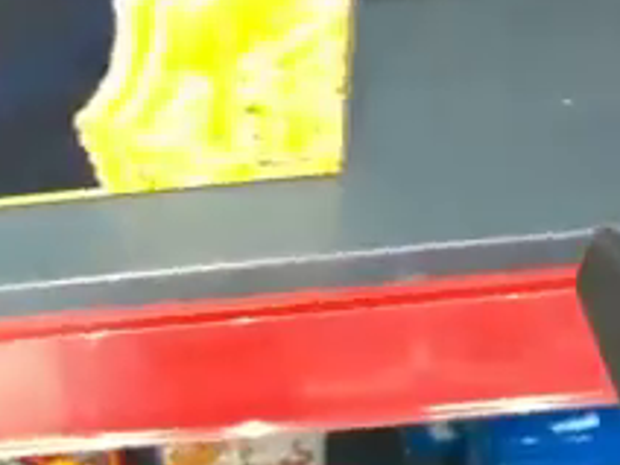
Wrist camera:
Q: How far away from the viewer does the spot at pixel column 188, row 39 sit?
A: Around 24 centimetres
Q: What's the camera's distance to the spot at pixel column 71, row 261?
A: Around 25 centimetres
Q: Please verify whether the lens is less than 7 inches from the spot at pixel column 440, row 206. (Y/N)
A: N
